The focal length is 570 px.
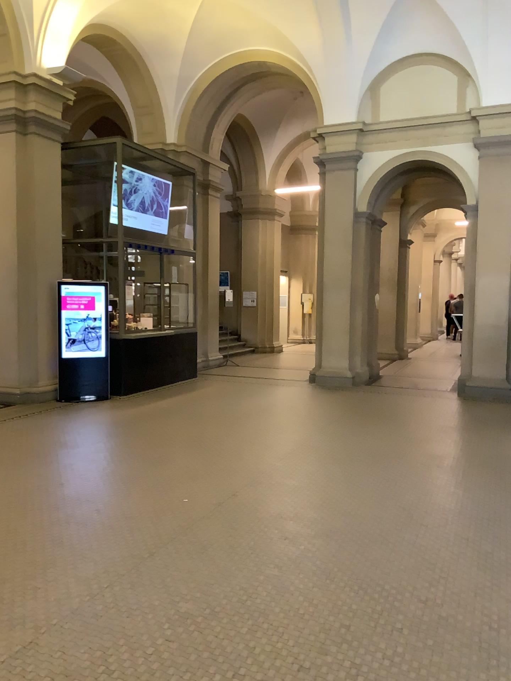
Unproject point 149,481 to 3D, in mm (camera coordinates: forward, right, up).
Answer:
(4707, -876, -1235)

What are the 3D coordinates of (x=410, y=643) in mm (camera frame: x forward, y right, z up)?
(2604, 715, -1431)

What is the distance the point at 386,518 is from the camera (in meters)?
4.01

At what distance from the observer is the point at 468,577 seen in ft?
10.6

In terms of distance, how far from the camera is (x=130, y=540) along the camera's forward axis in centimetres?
362

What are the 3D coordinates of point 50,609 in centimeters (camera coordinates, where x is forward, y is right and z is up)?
(282, -102, -138)

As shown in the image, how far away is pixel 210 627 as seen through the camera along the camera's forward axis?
2711 mm

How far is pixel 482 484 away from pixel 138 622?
3088mm

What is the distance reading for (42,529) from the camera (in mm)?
3762

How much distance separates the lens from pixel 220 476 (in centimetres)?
486

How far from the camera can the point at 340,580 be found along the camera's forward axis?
317 cm

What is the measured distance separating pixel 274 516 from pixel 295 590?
0.99m

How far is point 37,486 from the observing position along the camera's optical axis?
4.54 meters

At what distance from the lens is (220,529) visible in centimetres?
381
